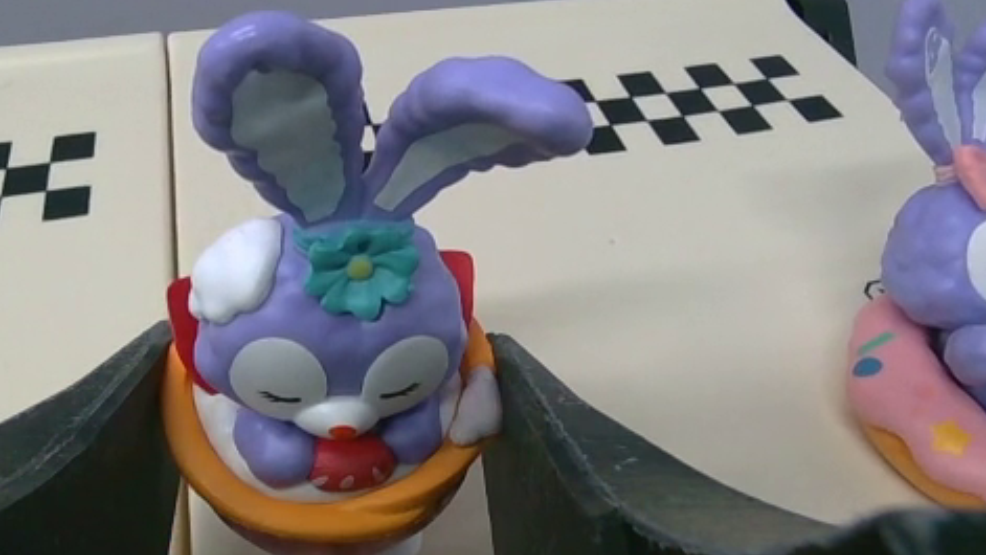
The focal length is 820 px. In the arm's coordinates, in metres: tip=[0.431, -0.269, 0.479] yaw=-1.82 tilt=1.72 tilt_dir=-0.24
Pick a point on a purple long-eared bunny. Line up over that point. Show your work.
Purple long-eared bunny: at (966, 254)
Where the gripper would land: (339, 446)
Error right in the picture: about 0.114 m
Error up in the picture: about 0.014 m
Picture right, in the arm's axes = (cos(yaw), sin(yaw)) = (cos(-1.82), sin(-1.82)) = (-0.247, -0.969)
Picture up, in the arm's axes = (-sin(yaw), cos(yaw)) = (0.969, -0.247)
Move = error right * picture right + error up * picture up = 0.114 * (-0.247, -0.969) + 0.014 * (0.969, -0.247) = (-0.015, -0.114) m
New position = tip + move = (0.431, -0.269) + (-0.015, -0.114) = (0.416, -0.383) m
Length of the move = sqrt((-0.015)^2 + (-0.114)^2) = 0.115 m
Already lined up (within 0.02 m)? 0.115 >= 0.02, so no
